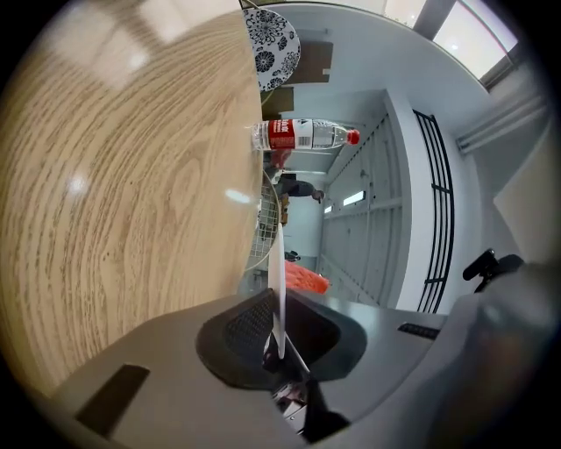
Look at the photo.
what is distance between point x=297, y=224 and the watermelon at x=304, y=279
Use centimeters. 441
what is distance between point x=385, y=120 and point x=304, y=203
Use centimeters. 321
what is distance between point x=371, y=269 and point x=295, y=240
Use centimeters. 268
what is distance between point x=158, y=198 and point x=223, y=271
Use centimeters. 12
